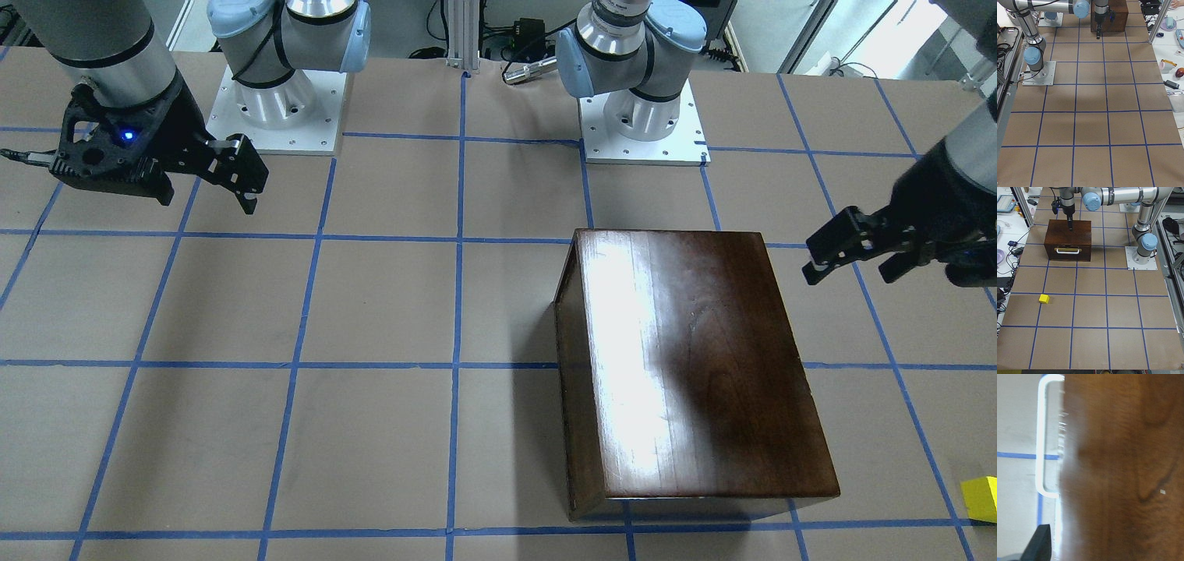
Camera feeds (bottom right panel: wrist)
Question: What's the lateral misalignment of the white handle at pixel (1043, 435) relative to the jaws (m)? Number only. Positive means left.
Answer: 0.131

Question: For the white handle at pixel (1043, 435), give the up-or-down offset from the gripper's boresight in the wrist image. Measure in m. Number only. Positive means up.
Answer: 0.045

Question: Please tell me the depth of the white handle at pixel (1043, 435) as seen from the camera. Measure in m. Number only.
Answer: 0.461

